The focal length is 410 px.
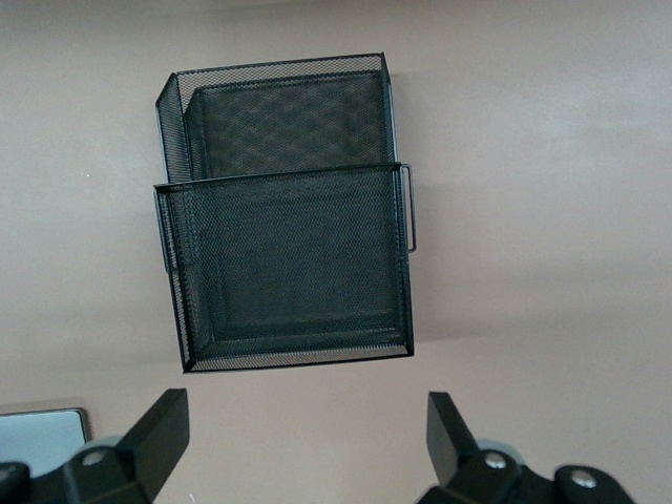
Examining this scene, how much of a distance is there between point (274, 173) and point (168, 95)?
16.3cm

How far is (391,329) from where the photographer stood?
51.2 centimetres

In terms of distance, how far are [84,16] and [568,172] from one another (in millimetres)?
672

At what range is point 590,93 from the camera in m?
0.528

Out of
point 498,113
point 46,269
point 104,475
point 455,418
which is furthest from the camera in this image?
point 46,269

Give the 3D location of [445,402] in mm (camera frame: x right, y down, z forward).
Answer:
(36, 50, 136)

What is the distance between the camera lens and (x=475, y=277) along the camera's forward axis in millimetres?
561

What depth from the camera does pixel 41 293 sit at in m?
0.574

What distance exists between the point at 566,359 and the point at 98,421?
0.690 metres

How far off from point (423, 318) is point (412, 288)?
47mm

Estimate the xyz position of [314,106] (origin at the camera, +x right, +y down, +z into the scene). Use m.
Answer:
(-0.032, -0.193, 0.533)

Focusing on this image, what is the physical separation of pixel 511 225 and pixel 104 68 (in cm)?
58.5

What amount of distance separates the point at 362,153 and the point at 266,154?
129 mm

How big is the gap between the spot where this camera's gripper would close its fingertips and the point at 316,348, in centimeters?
28.6

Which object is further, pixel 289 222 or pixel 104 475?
pixel 289 222

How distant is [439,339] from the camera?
573 millimetres

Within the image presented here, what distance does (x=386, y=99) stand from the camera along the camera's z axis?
18.67 inches

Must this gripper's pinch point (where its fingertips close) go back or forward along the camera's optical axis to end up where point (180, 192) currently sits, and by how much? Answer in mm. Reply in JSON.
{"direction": "forward", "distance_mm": 258}

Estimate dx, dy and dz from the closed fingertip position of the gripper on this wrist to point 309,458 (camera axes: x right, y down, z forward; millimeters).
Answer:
(-33, 244, 436)

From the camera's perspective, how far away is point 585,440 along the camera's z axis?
589 millimetres

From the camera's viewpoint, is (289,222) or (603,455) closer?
(289,222)

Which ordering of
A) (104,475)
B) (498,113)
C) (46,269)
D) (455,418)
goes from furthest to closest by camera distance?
(46,269) → (498,113) → (455,418) → (104,475)

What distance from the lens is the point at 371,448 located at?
1.956 feet

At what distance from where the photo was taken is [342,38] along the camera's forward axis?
20.67 inches

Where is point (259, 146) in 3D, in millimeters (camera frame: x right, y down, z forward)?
(-105, -143, 542)

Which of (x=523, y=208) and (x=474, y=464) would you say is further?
(x=523, y=208)

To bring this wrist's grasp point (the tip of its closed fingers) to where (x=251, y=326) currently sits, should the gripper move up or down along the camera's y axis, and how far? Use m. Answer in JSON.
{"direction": "down", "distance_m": 0.041}
